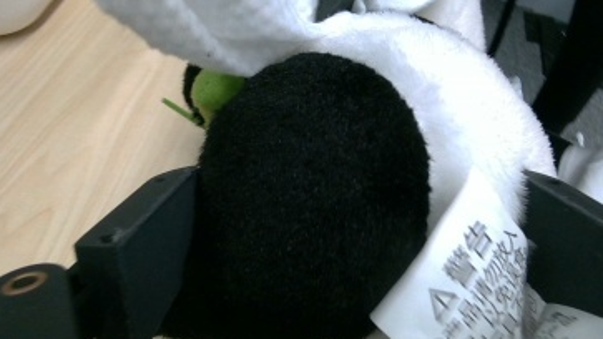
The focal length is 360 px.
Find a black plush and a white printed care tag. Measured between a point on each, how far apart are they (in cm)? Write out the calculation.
Black plush: pixel (313, 190), depth ≈ 7.9 cm
White printed care tag: pixel (447, 314), depth ≈ 7.1 cm
Gap in the image plane ≈ 3.6 cm
Depth gap = 7.9 - 7.1 = 0.8 cm
Straight-line distance = sqrt(gap in the image plane^2 + depth gap^2) = sqrt(3.6^2 + 0.8^2) = 3.7 cm
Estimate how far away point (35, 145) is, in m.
0.217
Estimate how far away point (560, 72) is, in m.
0.449
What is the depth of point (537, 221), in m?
0.083
